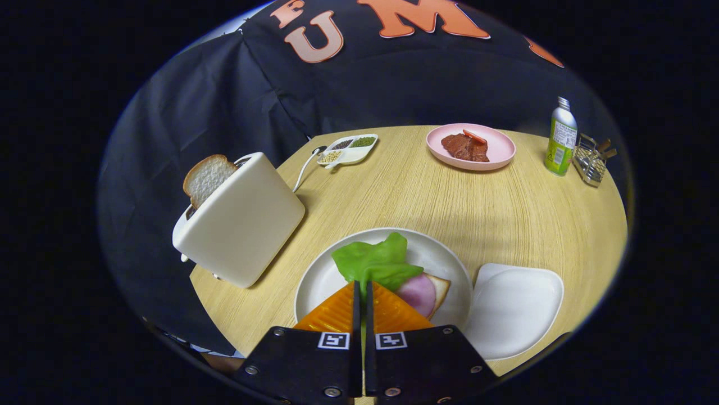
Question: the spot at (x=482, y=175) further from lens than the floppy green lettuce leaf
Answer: Yep

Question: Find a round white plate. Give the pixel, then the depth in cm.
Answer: (x=320, y=279), 22.2 cm

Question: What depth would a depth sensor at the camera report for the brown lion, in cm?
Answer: Not found

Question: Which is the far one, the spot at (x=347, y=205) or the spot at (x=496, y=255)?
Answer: The spot at (x=347, y=205)

